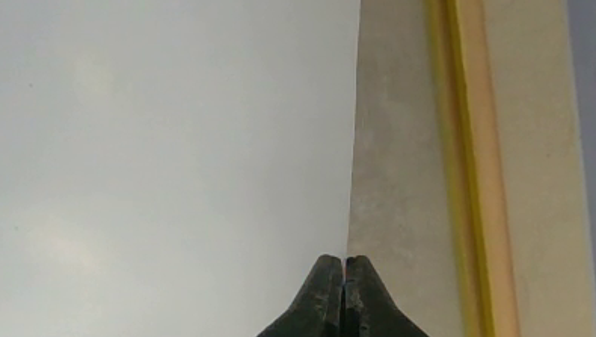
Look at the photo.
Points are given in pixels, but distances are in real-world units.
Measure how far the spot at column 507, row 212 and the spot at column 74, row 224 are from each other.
around 205 mm

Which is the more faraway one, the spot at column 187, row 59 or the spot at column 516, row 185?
the spot at column 516, row 185

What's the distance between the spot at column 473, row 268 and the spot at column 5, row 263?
around 208 mm

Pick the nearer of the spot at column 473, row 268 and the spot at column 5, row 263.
the spot at column 5, row 263

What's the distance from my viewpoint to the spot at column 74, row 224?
around 258 mm

